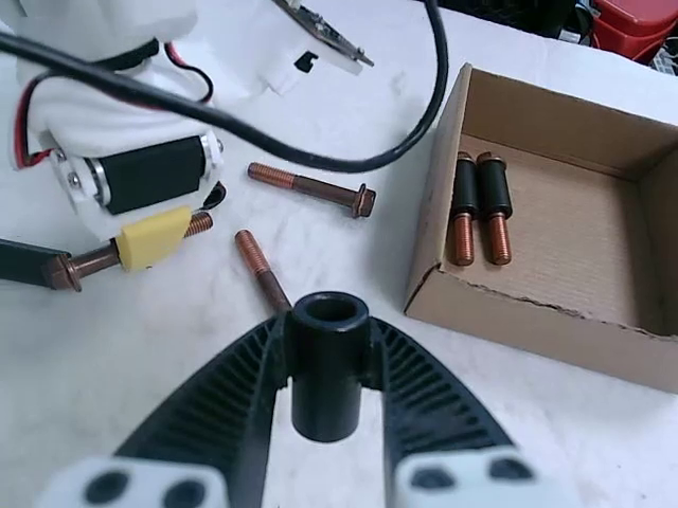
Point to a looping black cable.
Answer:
[318, 158]

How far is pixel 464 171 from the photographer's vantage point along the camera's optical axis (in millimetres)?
281

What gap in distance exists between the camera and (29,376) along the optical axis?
0.662 ft

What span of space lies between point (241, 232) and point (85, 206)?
0.105 m

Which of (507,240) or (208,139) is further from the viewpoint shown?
(507,240)

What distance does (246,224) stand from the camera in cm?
26.1

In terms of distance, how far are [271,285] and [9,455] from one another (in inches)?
4.88

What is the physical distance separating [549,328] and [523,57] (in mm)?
267

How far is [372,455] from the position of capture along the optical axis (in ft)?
0.679

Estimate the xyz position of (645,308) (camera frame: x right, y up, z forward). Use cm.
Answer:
(17.0, -3.1, 27.4)

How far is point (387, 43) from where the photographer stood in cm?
37.3

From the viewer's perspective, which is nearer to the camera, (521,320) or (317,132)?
(521,320)

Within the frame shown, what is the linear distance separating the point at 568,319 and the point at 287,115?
20.7cm

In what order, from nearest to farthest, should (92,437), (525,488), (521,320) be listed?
1. (525,488)
2. (92,437)
3. (521,320)

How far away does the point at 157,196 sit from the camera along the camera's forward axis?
157 mm

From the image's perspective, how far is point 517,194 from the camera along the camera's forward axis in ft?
0.998

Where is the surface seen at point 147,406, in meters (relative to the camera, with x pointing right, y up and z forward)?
(-0.085, -0.065, 0.203)

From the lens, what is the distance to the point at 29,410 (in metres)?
0.195
